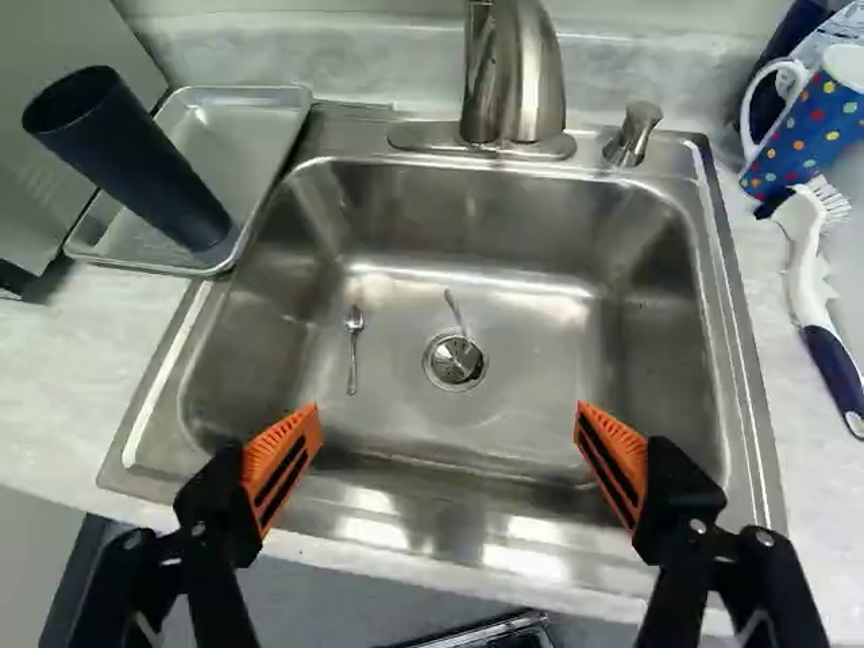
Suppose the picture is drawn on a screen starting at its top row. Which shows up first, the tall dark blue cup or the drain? The tall dark blue cup.
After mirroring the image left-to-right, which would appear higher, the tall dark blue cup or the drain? The tall dark blue cup.
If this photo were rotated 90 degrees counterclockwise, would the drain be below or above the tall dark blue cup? Above.
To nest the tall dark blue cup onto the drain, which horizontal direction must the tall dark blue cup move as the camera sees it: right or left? Right.
